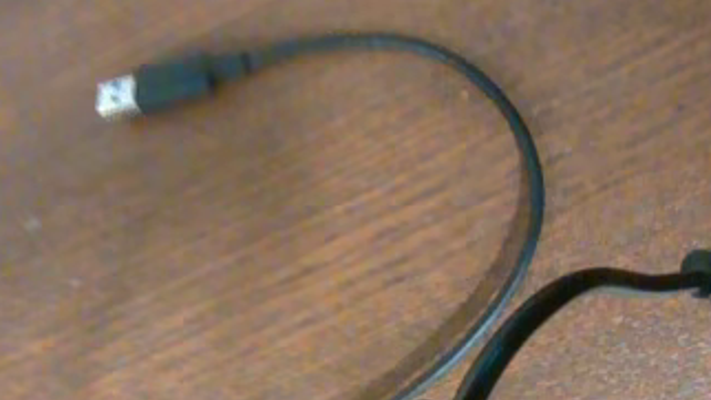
The point at 361,219 is at a depth of 9 inches.
Relative to the camera, the point at 553,89 sits at a depth of 9 inches.
The point at 157,321 lies at roughly 9 inches from the camera.
The distance between the camera and the point at 345,43 comes out to 9 inches.
The camera sees the point at 272,290 at a depth of 9 inches.
In this image, the depth of the point at 120,162 is roughly 10 inches.
Going straight from the point at 361,219 to the point at 345,43 covers 2 inches.
